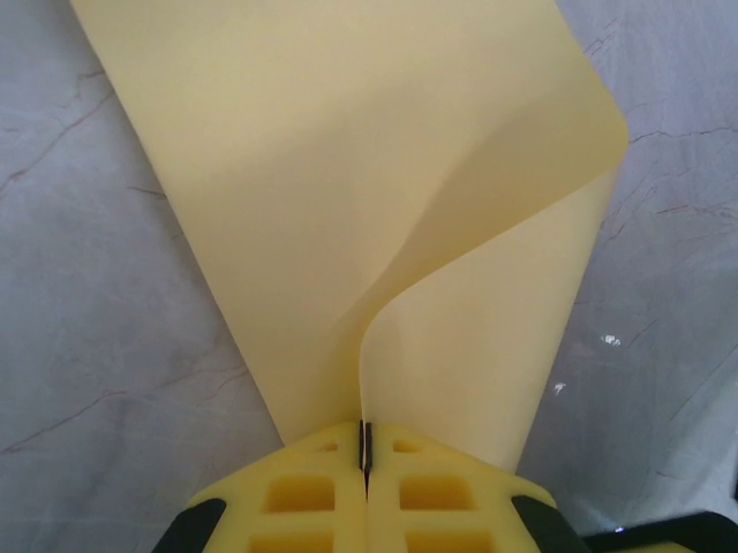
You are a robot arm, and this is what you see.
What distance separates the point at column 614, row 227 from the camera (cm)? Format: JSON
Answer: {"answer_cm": 13.0}
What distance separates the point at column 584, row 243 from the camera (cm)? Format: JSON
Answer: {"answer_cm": 12.4}
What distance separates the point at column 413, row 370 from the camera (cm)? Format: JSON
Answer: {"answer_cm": 9.8}
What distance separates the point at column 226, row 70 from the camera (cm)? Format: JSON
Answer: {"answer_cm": 7.5}
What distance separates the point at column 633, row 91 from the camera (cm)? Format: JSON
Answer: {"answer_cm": 12.8}
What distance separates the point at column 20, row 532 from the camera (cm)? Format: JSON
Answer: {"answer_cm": 6.8}
